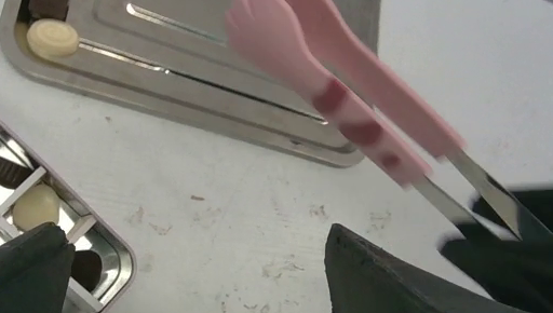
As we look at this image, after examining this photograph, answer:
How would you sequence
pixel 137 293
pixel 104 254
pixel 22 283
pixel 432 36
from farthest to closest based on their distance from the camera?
pixel 432 36
pixel 137 293
pixel 104 254
pixel 22 283

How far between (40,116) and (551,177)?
1.992 ft

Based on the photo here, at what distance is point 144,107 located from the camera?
0.374 metres

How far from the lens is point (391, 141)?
223mm

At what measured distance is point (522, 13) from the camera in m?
0.687

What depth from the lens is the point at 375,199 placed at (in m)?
0.485

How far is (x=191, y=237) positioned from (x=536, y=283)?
0.244m

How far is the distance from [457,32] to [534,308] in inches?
18.02

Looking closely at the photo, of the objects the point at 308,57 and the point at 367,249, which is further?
the point at 308,57

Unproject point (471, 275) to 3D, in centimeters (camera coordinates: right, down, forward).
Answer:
(9.3, 5.8, 23.8)

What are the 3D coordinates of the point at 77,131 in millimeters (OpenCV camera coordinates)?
(-155, -20, 347)

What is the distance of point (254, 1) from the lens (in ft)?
0.719

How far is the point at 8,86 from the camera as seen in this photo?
0.328m

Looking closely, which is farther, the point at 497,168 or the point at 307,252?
the point at 497,168

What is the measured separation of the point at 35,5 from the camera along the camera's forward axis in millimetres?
340

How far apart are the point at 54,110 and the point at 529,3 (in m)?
0.650

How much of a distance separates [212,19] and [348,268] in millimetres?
352

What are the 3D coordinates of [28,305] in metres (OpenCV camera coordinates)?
(-0.061, 0.037, 0.106)

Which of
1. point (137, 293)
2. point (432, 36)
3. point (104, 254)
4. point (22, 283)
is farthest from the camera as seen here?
point (432, 36)

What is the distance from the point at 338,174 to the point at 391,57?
158 mm

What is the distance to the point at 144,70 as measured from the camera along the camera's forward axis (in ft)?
1.268

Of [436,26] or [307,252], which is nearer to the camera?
[307,252]

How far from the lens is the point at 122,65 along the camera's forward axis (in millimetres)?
378
